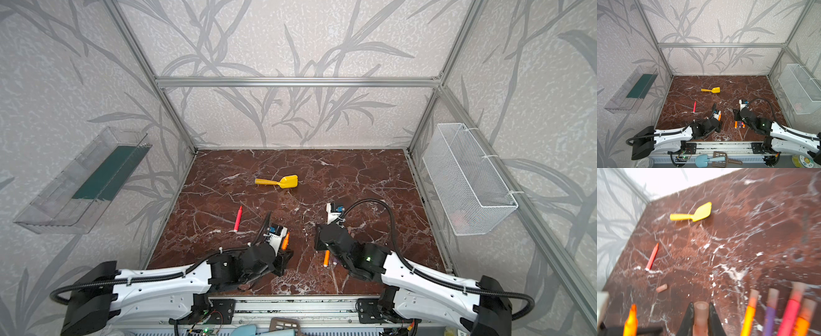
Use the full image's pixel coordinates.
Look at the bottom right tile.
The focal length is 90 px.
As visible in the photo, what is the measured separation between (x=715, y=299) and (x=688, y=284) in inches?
3.69

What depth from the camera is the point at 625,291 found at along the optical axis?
14.64 inches

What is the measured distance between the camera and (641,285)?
355mm

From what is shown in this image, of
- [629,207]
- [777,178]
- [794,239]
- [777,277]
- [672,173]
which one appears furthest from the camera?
[629,207]

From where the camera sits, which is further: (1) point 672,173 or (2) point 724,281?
(1) point 672,173

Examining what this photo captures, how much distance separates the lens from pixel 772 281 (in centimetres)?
23.0

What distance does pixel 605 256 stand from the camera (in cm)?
49.2

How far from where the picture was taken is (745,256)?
27.2 centimetres

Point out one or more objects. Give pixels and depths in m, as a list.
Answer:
- loose cap (662, 288): 0.306 m
- translucent pinkish pen cap (700, 314): 0.091 m

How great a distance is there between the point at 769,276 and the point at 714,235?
19.1 cm

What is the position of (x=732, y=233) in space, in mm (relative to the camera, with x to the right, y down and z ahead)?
(75, -56, 318)

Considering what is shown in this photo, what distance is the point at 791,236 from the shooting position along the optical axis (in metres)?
0.26

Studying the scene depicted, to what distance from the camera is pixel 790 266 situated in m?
0.23

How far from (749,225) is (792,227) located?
101mm

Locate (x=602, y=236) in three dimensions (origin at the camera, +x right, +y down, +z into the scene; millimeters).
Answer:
(-607, -86, 479)

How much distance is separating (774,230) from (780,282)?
0.430 ft

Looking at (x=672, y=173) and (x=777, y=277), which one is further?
(x=672, y=173)

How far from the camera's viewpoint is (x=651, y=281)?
1.137ft
